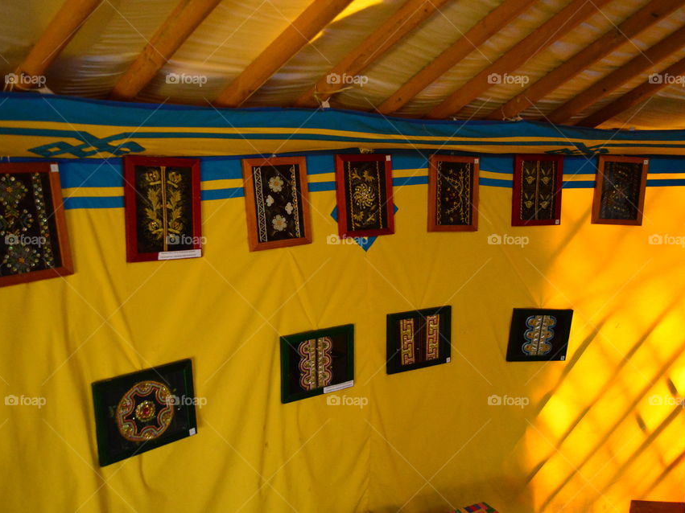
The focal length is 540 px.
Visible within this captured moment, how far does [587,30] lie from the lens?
287cm

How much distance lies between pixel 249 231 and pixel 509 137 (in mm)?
1827

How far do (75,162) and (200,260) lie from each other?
741mm

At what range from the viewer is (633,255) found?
4.05 meters

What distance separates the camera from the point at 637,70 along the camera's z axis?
124 inches

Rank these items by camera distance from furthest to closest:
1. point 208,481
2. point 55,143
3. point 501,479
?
point 501,479
point 208,481
point 55,143

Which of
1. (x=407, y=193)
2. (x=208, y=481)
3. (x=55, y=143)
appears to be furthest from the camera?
(x=407, y=193)

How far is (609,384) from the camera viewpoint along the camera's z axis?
13.6ft

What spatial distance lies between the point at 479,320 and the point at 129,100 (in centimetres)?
261

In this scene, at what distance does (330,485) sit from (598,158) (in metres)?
2.88

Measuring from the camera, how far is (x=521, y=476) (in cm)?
406

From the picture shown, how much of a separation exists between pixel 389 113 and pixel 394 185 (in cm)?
43

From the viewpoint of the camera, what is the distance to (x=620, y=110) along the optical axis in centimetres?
363

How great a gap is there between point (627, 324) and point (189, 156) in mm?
3400

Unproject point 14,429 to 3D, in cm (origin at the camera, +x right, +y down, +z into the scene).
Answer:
(-138, 73, 225)

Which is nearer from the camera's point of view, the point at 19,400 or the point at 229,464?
the point at 19,400

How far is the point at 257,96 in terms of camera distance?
282 centimetres

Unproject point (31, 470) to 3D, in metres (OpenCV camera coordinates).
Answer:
(-1.34, 0.93, 2.31)

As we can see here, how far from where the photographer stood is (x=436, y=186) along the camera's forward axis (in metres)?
3.45

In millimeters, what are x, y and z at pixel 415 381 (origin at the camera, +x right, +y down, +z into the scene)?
(490, 839, 3626)

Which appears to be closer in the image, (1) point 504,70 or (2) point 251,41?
(2) point 251,41

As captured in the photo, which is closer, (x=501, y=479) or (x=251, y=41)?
(x=251, y=41)

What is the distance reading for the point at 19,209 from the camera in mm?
2192
